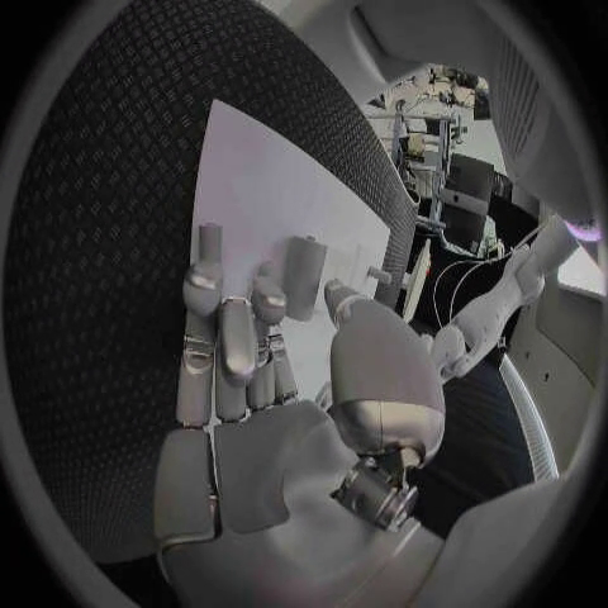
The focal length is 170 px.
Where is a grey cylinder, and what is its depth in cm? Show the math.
Location: (304, 262)
Edge pixels: (284, 274), (320, 281)
Size in pixels = √((320 - 284)² + (281 - 274)²) = 37 px
Actual size ≈ 3.5 cm
Distance = focal length × actual size / size in pixels = 170 × 3.5 / 37 = 16.1 cm
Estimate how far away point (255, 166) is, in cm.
10.8
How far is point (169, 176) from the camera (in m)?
0.074
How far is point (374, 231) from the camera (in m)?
0.285
